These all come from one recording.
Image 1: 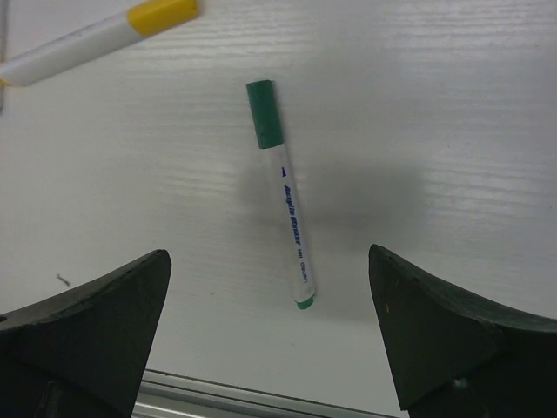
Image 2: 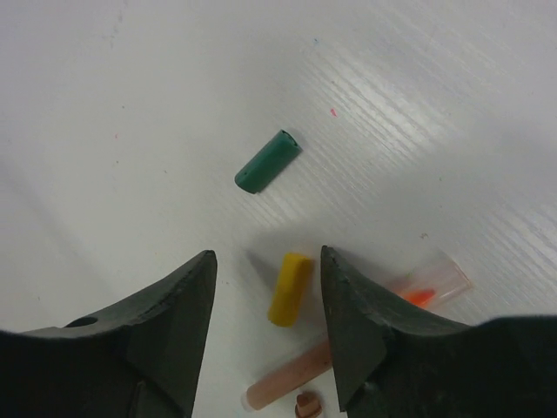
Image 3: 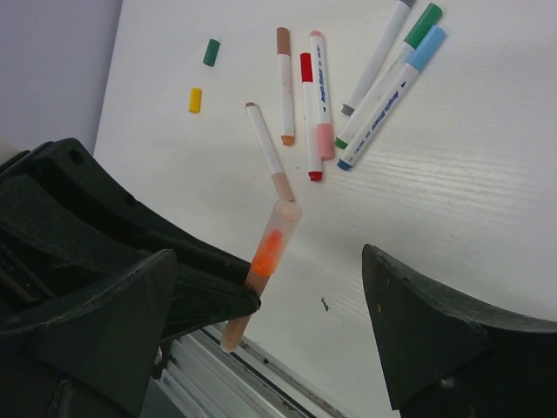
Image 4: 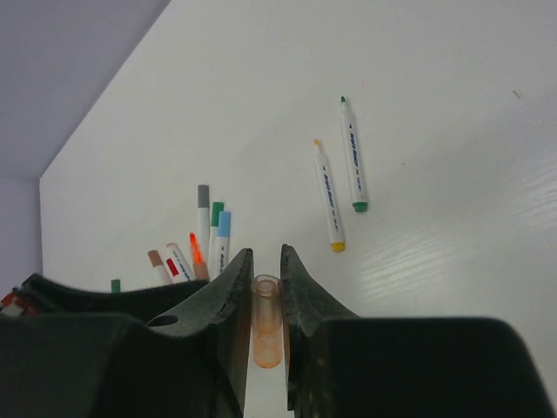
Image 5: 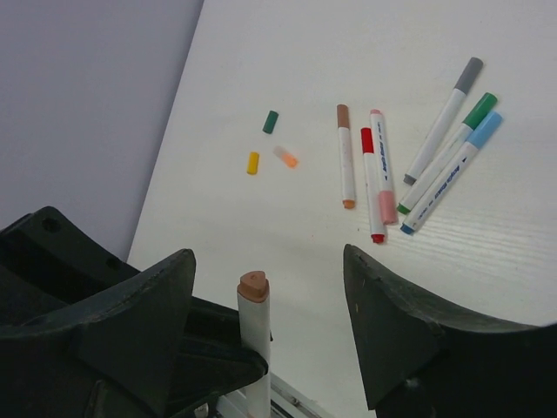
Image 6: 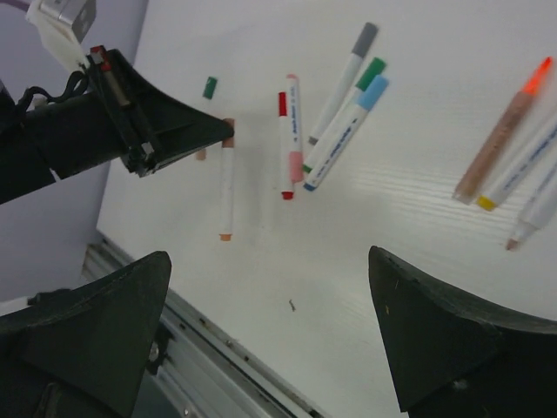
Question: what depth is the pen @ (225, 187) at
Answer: 36.6 cm

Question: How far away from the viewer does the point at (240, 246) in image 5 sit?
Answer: 46.6 cm

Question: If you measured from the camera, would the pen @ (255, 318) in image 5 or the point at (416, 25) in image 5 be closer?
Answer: the pen @ (255, 318) in image 5

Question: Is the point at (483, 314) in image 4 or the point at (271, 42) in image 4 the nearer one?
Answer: the point at (483, 314) in image 4

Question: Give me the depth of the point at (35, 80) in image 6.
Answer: 62.5 cm

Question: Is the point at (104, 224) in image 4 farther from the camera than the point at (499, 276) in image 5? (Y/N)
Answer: Y

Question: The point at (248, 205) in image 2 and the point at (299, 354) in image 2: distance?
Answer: 7.4 cm

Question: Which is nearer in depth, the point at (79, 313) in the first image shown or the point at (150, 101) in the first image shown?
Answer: the point at (79, 313) in the first image shown

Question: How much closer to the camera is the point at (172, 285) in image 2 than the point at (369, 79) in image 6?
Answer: 20.8 cm

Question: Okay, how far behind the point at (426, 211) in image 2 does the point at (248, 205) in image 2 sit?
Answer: 3.1 cm

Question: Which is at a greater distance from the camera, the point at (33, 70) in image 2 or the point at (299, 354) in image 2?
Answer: the point at (33, 70) in image 2

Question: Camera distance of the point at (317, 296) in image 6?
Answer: 32.3 cm

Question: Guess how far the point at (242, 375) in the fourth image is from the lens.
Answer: 9.8 cm

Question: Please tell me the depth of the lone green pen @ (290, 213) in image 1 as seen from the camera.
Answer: 18.8 cm

